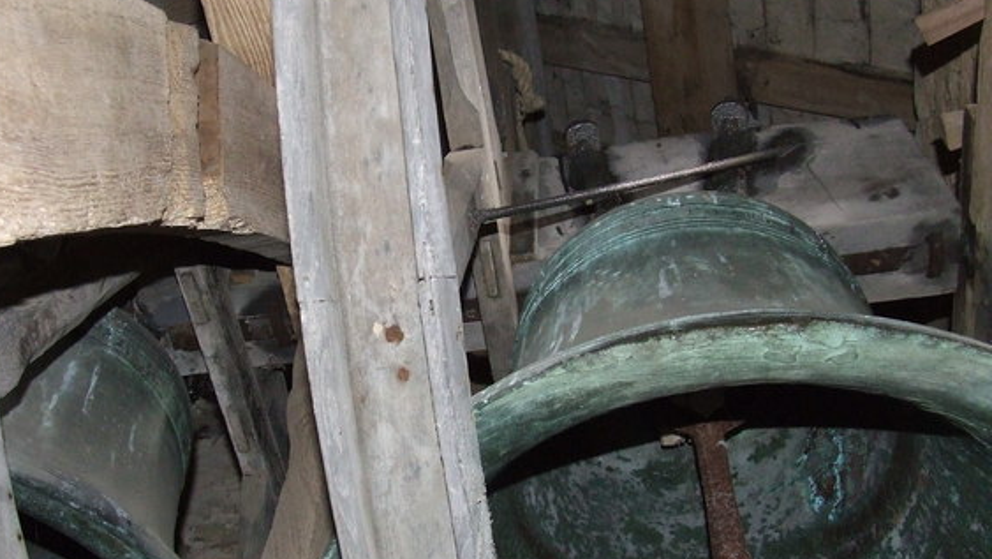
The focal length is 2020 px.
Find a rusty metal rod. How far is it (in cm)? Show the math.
Pixel: (629, 184)
Opposite edges: (474, 219), (795, 149)
Apparent size = sqrt((795 - 474)**2 + (219 - 149)**2) = 329 px
Actual size ~ 55.0 cm
Distance from the camera = focal length * actual size / apparent size = 2020 * 55.0 / 329 = 337.7 cm
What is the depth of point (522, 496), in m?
3.26
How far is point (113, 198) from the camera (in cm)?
241.8
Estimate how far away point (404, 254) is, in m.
2.33
